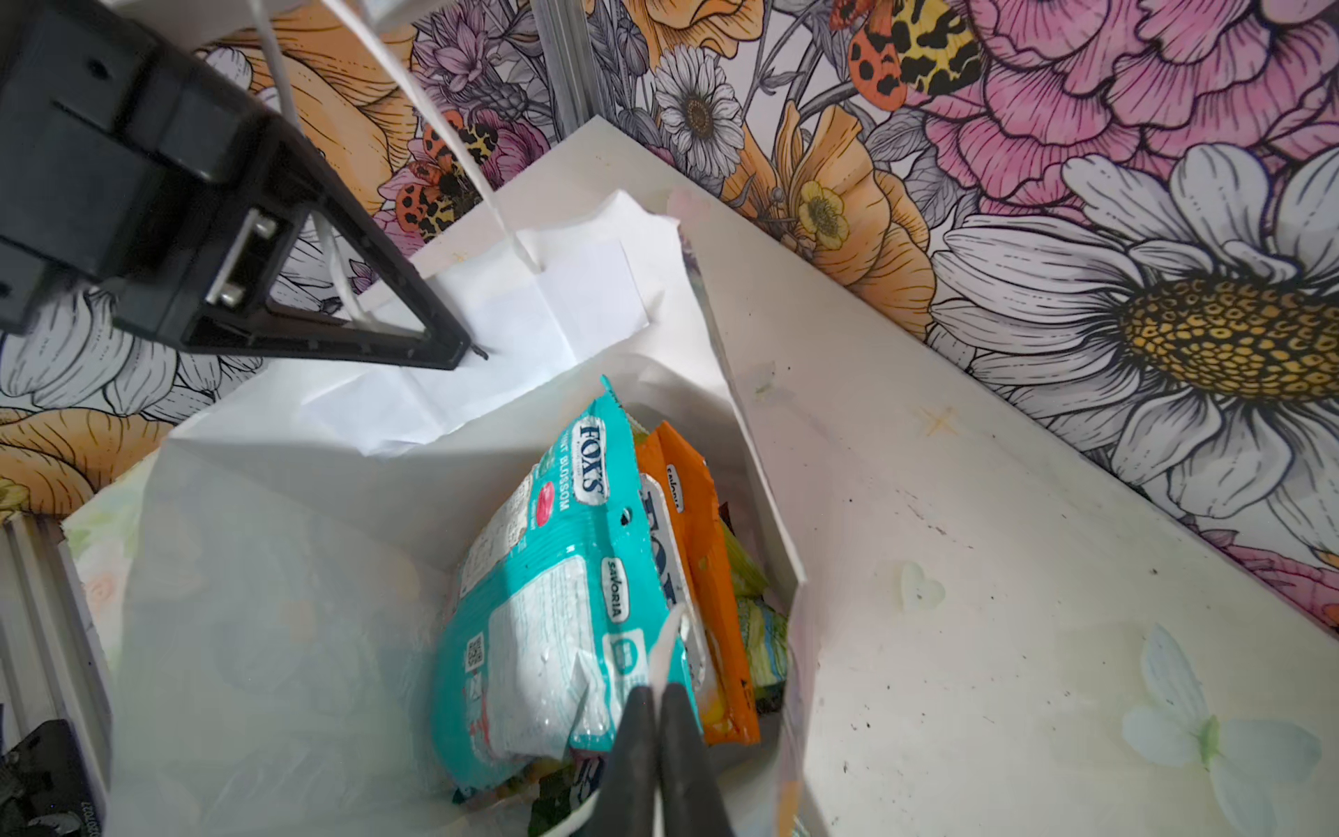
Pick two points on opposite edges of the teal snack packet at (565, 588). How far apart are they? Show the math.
Real span ≈ 15.3 cm
Edges: (505, 780), (622, 409)
Span in pixels = √((622 - 505)² + (780 - 409)²) = 389 px
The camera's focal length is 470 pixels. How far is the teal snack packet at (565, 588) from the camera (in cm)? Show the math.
Depth = focal length · real span / span in pixels = 470 · 15.3 / 389 = 18.5 cm
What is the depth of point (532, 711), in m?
0.18
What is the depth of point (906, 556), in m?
0.36
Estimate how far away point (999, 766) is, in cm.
31.2
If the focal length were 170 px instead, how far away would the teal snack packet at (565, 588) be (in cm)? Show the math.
Depth = focal length · real span / span in pixels = 170 · 15.3 / 389 = 6.7 cm
